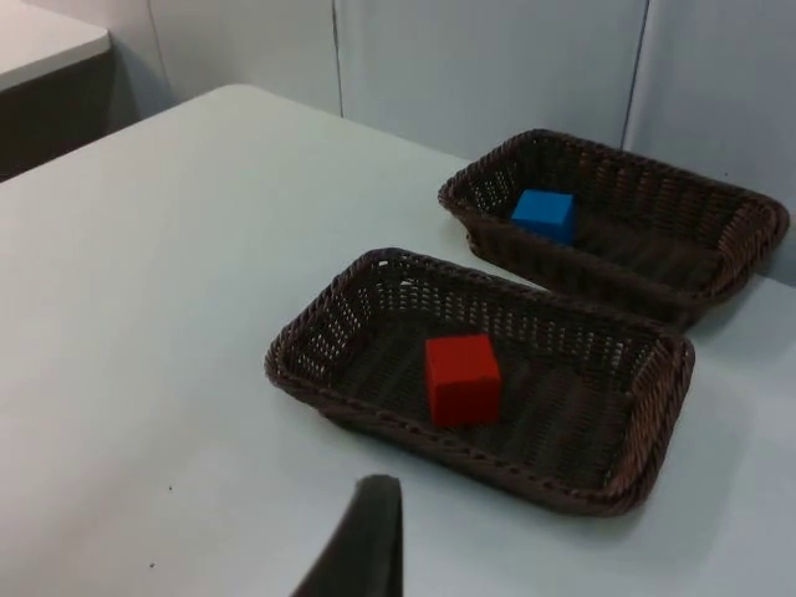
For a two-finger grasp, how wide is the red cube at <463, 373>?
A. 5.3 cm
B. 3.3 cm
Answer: A.
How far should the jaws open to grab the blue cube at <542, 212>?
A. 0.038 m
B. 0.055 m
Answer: B.
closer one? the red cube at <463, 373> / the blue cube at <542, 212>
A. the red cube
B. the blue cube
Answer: A.
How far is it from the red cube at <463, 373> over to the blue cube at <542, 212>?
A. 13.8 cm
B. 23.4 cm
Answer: B.
